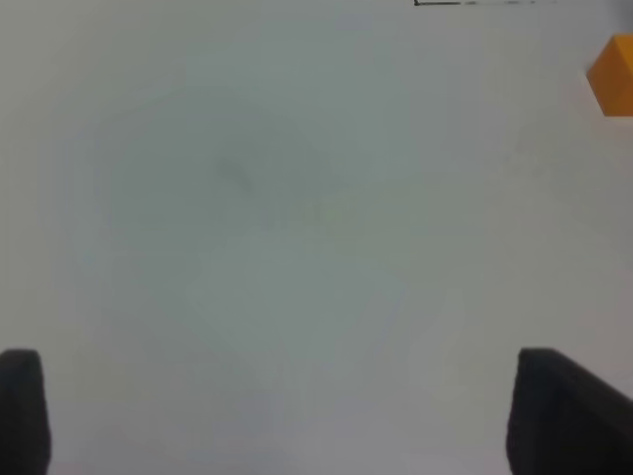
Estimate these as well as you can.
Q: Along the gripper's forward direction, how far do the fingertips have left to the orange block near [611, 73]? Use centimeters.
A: 37.5 centimeters.
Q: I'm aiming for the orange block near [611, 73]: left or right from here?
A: Right.
